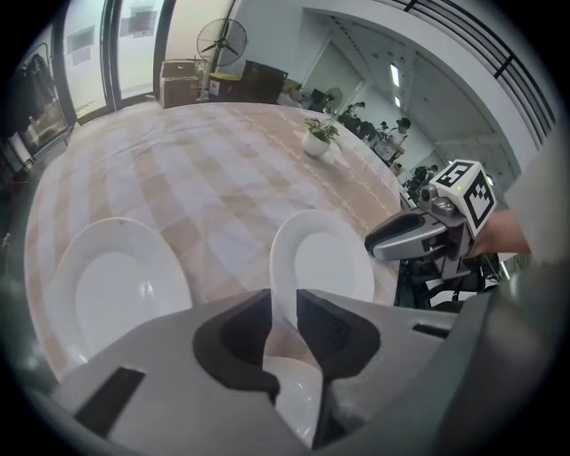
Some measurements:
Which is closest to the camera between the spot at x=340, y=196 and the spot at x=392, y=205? the spot at x=340, y=196
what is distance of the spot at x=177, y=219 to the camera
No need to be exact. 11 centimeters
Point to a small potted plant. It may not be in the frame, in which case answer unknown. x=316, y=143
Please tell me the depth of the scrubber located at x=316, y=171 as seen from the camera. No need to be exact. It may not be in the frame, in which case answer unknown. unknown
